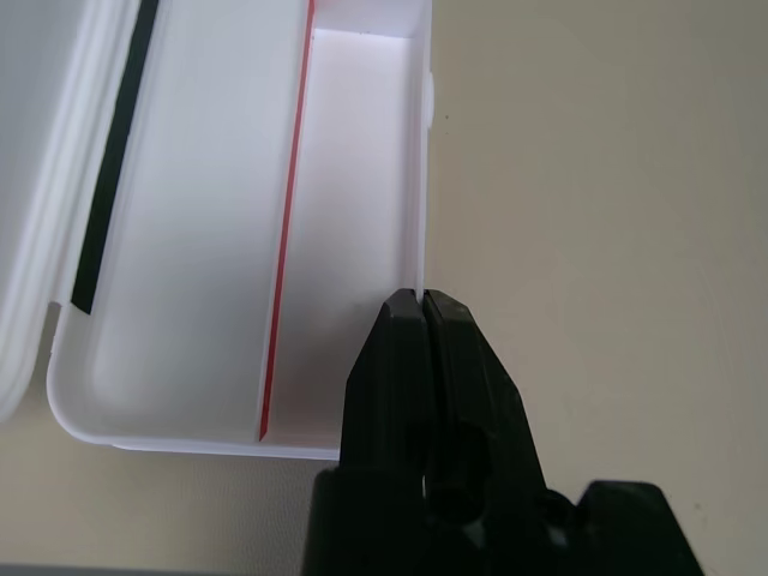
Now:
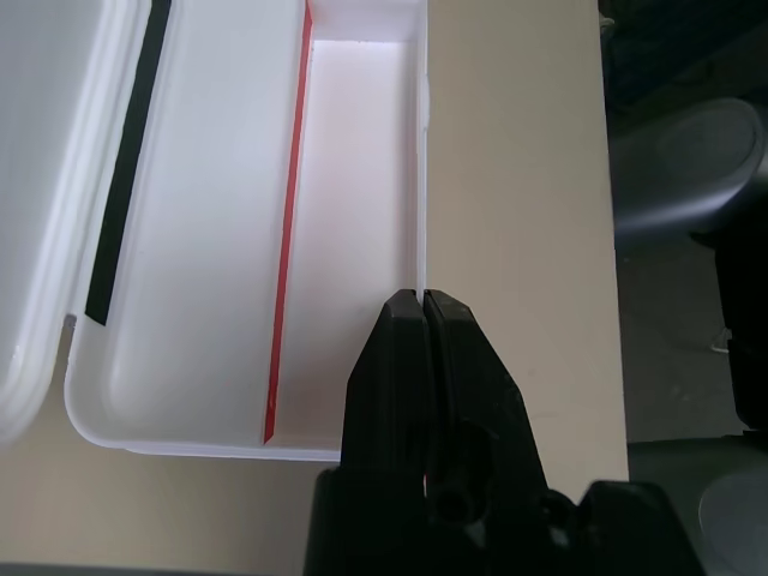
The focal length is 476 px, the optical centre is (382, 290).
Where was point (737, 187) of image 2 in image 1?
out of view
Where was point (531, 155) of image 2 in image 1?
[751, 287]
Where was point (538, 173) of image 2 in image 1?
[753, 310]
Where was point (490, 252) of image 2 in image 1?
[672, 378]
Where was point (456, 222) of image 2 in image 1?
[646, 331]
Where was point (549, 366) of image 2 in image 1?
[700, 535]
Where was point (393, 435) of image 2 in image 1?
on the gripper
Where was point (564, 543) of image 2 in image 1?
on the gripper
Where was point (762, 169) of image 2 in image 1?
out of view
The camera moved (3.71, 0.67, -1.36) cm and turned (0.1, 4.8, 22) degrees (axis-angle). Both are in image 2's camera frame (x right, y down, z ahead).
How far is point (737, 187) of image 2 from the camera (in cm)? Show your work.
Match in image 1: out of view, so can't triangulate
Depth by eye ≈ 29.3 cm
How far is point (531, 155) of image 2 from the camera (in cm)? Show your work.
Match in image 1: (751, 287)
Lens distortion: small
Corrected for the turn = (751, 287) rotated by (-0.1, -4.8, -22) degrees = (666, 165)
Parallax in x = 666 - 531 = 135 px
Pixels from centre = 666 - 382 = 284 px
Depth = (focal length × move right - pixels from centre × move ahead) / parallax = (476 × 3.71 - 284 × (-1.36)) / 135 = (1765.96 - (-386.24)) / 135 = 2152.2 / 135 = 15.9 cm
